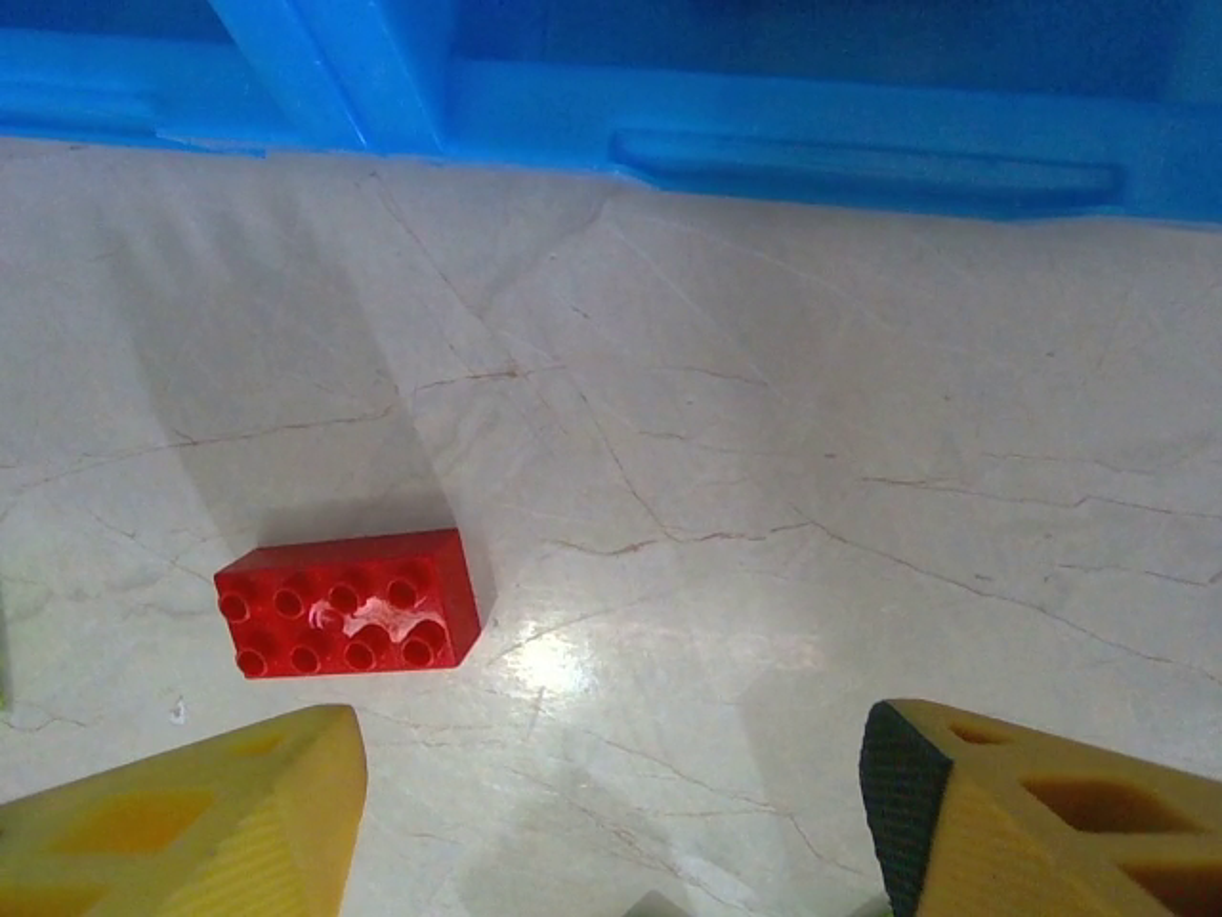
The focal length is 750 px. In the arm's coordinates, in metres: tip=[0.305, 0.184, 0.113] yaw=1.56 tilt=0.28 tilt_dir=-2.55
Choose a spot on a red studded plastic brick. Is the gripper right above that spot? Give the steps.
Red studded plastic brick: pixel (384, 602)
Going straight down, the gripper lands at: (675, 510)
Error right in the picture ≈ -0.072 m
Error up in the picture ≈ -0.022 m
Picture right, in the arm's axes = (cos(yaw), sin(yaw)) = (cos(1.56), sin(1.56)) = (0.011, 1.000)
Picture up, in the arm's axes = (-sin(yaw), cos(yaw)) = (-1.000, 0.011)
Move = error right * picture right + error up * picture up = -0.072 * (0.011, 1.000) + (-0.022) * (-1.000, 0.011) = (0.021, -0.072) m
Goal = tip + move = (0.305, 0.184) + (0.021, -0.072) = (0.326, 0.112) m
Length of the move = sqrt(0.021^2 + (-0.072)^2) = 0.075 m
Lined up (within 0.02 m)? 0.075 >= 0.02, so no
